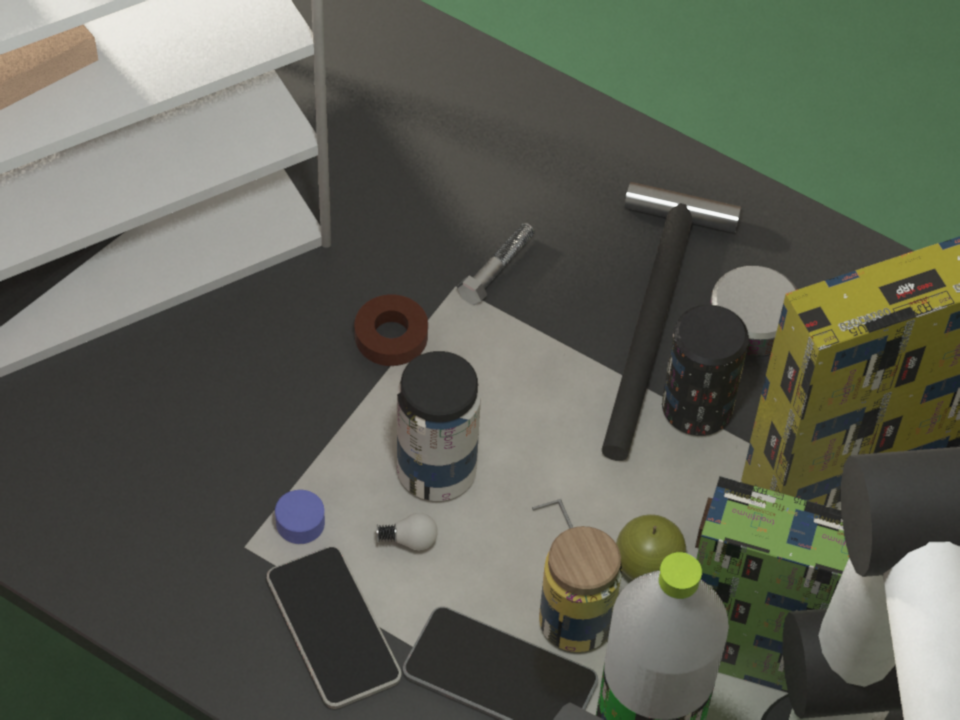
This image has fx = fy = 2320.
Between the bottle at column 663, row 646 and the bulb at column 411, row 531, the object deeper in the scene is the bulb.
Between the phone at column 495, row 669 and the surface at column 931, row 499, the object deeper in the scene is the phone at column 495, row 669.
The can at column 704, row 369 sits 2.03 metres from the camera.
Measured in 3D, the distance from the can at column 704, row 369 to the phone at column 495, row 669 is 0.32 metres.
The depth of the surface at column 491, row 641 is 1.99 metres.
